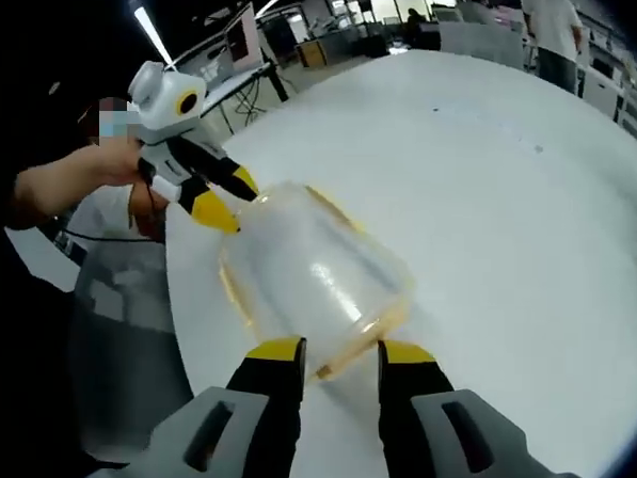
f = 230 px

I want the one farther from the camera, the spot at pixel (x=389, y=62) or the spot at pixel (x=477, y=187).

My answer is the spot at pixel (x=389, y=62).

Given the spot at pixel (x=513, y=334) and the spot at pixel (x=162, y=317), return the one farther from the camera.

I think the spot at pixel (x=162, y=317).

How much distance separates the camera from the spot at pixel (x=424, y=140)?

It's about 299 millimeters away.

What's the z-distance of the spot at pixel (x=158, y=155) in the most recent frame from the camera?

I'd say 170 millimeters.

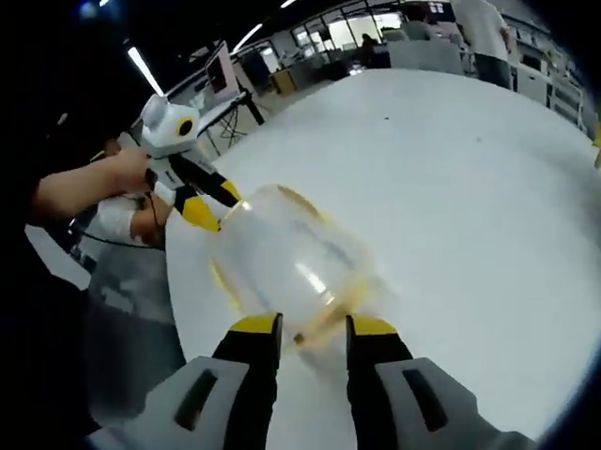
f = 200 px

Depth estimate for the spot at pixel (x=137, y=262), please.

About 329 millimeters from the camera.

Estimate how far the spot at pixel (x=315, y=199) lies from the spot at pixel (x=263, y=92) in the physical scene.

Estimated: 5545 millimeters.

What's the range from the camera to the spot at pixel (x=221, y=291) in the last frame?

261 millimeters, roughly.

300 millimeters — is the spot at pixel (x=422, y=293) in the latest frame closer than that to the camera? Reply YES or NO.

YES

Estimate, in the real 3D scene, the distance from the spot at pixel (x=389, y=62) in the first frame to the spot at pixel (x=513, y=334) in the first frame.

908 millimeters or so.

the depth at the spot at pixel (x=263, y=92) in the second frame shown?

That's 4334 millimeters.

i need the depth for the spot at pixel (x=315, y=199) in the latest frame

Somewhere near 295 millimeters.

